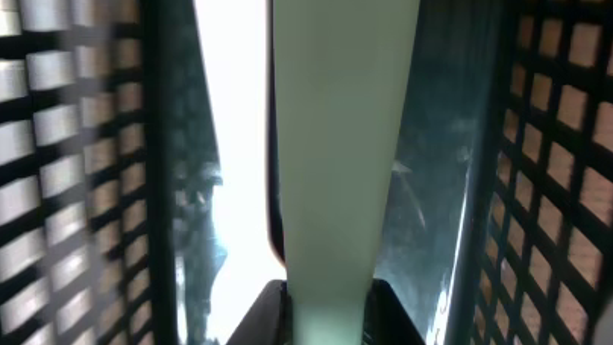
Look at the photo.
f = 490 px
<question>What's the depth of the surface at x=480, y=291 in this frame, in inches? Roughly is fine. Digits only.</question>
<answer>7</answer>
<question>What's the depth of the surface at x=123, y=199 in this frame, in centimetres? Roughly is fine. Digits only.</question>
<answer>16</answer>
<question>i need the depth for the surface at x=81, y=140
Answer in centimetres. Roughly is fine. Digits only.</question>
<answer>14</answer>
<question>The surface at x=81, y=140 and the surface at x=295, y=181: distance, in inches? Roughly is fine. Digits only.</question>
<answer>3</answer>
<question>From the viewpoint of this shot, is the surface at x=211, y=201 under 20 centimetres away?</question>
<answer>yes</answer>
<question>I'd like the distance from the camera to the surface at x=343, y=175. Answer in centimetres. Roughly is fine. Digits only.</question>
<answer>9</answer>
